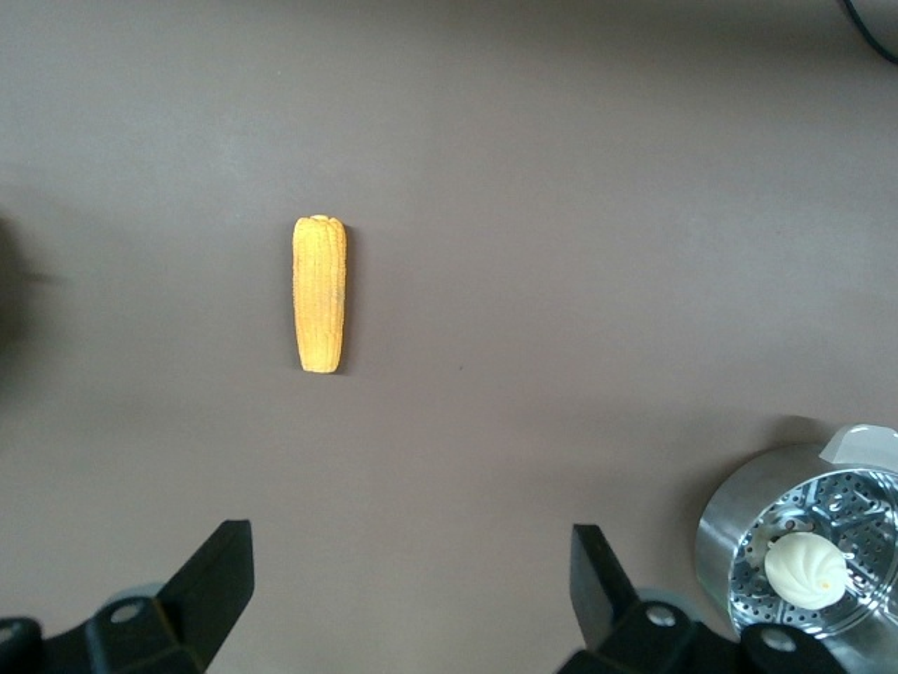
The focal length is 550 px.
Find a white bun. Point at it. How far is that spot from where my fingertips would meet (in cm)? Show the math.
Where the fingertips would meet: pixel (416, 537), depth ≈ 16.4 cm
White bun: pixel (804, 565), depth ≈ 56.9 cm
Ahead = object depth − fingertip depth = 56.9 − 16.4 = 40.5 cm
Right of the fingertips ≈ 38.3 cm
Down from the fingertips ≈ 17.9 cm
Straight-line distance = √(ahead² + right² + down²) = √(40.5² + 38.3² + 17.9²) = 58.5 cm
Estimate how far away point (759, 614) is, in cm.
60.5
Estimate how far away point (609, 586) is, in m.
0.116
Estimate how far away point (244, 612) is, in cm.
61.5
